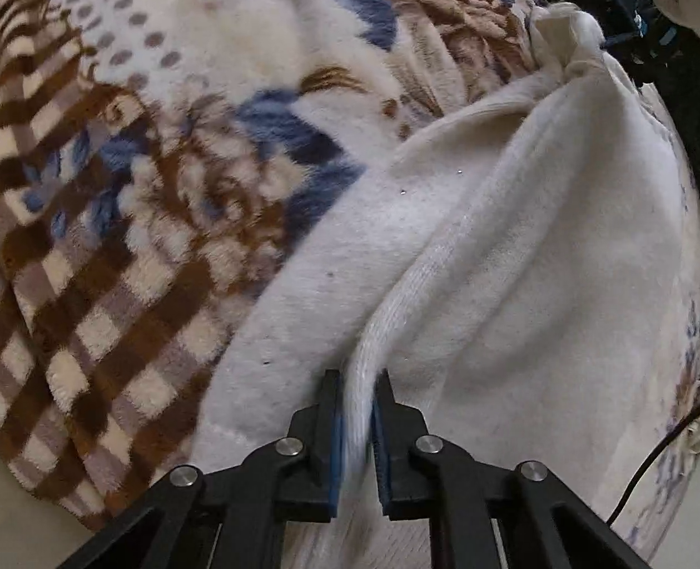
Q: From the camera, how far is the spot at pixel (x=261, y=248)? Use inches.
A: 5.7 inches
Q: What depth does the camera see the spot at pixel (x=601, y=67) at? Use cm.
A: 18.4 centimeters
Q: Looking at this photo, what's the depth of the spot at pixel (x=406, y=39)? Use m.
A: 0.189 meters
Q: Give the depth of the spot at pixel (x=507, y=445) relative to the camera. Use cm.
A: 13.9 centimeters
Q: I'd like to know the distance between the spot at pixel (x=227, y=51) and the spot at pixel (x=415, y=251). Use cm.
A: 14.9 centimeters
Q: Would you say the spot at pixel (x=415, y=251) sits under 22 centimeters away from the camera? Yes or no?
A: yes
